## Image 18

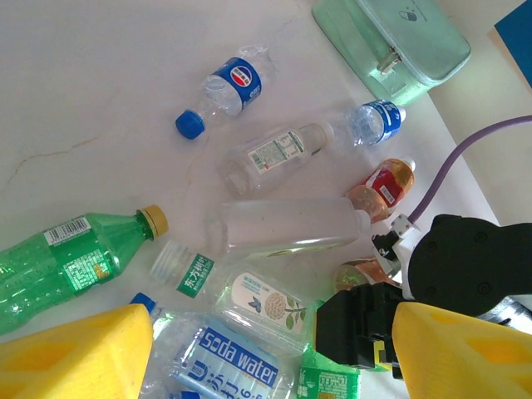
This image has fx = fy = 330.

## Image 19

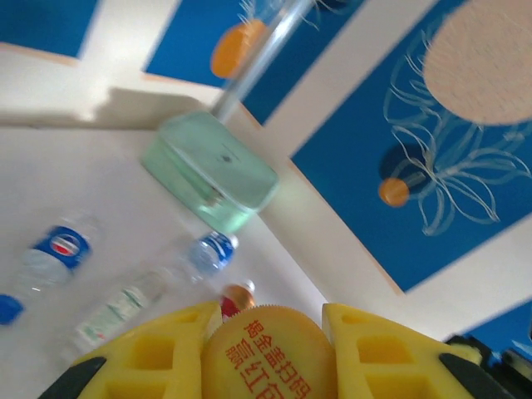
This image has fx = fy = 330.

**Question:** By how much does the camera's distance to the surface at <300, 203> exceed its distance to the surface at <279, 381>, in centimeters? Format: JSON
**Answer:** {"estimate_cm": 76.7}

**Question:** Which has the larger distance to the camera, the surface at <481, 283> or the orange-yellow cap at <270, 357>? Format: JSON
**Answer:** {"estimate": "surface at <481, 283>"}

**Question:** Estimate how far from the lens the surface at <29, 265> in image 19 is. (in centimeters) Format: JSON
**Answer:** {"estimate_cm": 35.6}

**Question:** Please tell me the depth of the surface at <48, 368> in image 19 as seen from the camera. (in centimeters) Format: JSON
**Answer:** {"estimate_cm": 34.6}

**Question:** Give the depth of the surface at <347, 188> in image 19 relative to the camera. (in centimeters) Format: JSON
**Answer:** {"estimate_cm": 76.0}

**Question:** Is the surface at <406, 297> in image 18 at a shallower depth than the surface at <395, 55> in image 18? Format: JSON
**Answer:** {"estimate": true}

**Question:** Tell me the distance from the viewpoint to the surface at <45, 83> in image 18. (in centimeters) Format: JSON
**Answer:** {"estimate_cm": 34.2}

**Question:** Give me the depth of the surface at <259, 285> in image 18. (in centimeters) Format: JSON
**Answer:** {"estimate_cm": 30.7}

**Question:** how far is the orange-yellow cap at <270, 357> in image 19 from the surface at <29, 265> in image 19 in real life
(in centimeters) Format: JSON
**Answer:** {"estimate_cm": 39.4}

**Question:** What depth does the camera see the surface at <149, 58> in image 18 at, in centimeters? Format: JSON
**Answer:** {"estimate_cm": 40.8}

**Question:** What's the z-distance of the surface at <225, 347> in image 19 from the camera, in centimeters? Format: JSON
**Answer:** {"estimate_cm": 6.8}

